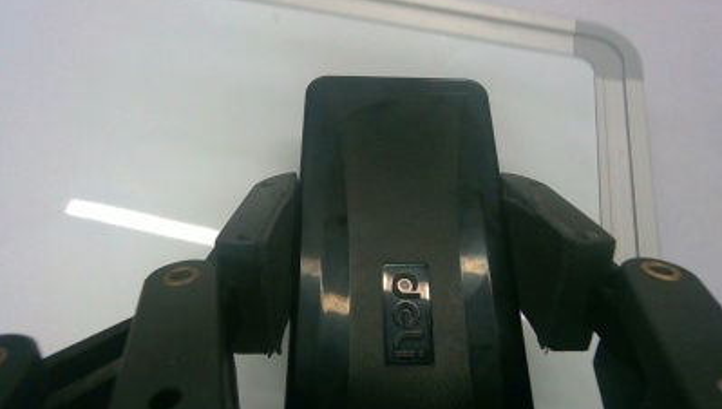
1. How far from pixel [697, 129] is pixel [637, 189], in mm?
53 millimeters.
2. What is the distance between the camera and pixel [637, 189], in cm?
12.7 centimeters.
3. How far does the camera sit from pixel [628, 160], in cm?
13.2 centimeters.
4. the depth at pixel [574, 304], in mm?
71 millimeters.
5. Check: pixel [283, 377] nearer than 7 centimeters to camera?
No.
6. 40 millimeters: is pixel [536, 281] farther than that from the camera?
Yes.
